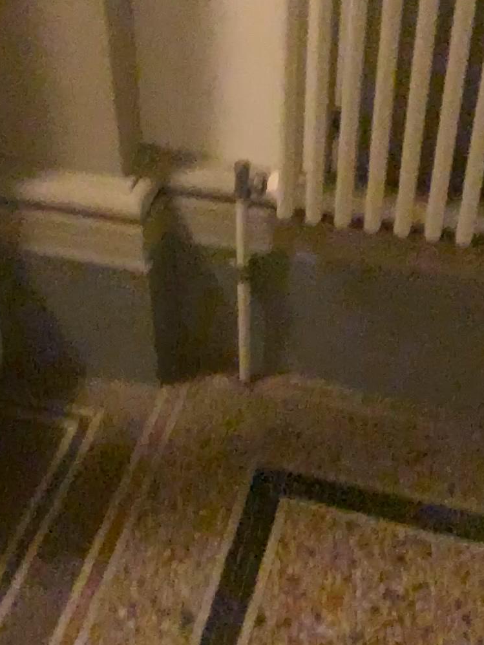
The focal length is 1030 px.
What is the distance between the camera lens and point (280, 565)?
1.62 metres

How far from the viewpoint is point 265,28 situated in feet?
5.14

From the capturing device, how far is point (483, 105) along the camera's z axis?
1500mm

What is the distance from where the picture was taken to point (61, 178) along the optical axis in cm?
170

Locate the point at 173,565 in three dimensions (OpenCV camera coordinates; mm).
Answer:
(-107, 377, 1621)

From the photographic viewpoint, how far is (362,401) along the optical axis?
1887 mm

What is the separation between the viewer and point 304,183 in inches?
62.7

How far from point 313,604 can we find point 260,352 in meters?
0.52

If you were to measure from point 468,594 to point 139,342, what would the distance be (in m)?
0.71

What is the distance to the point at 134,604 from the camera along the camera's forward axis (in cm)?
157

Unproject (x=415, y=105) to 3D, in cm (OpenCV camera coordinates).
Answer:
(26, -32, 154)

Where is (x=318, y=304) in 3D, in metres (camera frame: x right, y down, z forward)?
(0.14, -0.03, 1.84)

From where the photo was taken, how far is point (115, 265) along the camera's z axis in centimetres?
177

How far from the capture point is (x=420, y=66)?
4.88ft
